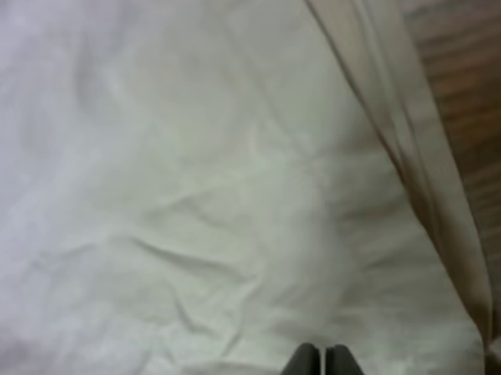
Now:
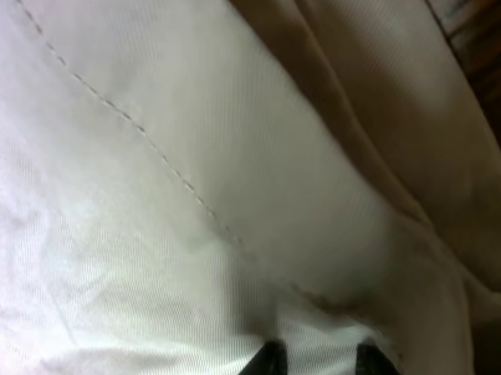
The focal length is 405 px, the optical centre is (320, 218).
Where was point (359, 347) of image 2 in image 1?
on the gripper
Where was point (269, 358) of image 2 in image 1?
on the gripper
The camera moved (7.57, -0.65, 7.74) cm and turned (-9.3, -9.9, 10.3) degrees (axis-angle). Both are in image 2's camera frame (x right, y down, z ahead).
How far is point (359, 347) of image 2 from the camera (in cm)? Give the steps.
In image 1: it moves with the camera, so can't triangulate
Estimated depth ≈ 8.9 cm
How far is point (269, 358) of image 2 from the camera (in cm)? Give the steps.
In image 1: it moves with the camera, so can't triangulate
Estimated depth ≈ 8.4 cm
